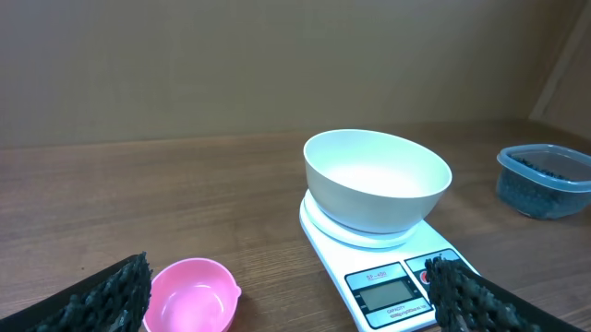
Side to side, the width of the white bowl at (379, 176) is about 136 mm.
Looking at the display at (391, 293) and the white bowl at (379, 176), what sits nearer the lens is the display.
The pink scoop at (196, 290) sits 272 mm from the camera.
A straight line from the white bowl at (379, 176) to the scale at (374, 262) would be 144 mm long.
